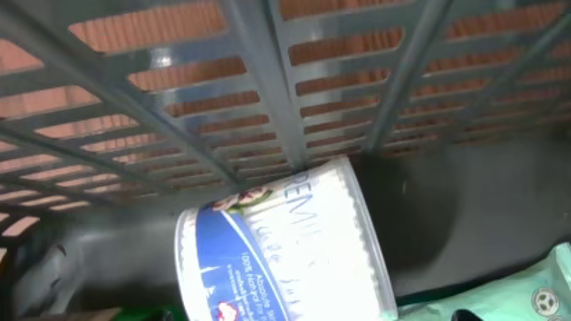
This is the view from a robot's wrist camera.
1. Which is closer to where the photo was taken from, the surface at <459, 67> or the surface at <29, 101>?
The surface at <29, 101>
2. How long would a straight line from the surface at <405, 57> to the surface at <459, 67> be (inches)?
0.9 in
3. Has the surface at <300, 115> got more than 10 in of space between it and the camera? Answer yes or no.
No
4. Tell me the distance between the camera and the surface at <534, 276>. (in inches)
9.0 in
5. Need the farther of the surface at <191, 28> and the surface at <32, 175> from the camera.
The surface at <32, 175>
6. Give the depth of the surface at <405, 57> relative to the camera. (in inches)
4.4 in
